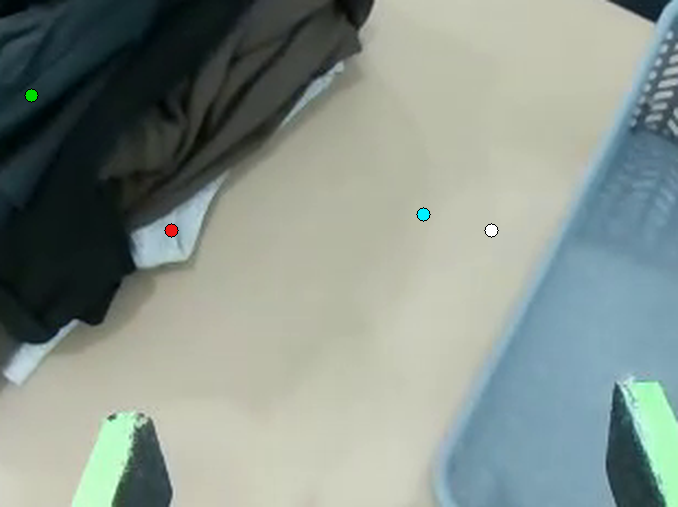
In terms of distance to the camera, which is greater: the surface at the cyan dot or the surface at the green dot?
surface at the cyan dot
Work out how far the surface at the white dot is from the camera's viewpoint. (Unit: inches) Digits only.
18.7
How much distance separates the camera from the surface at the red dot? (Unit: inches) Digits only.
18.1
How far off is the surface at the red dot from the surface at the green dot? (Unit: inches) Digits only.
5.0
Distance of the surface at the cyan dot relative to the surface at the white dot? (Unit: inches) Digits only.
1.7
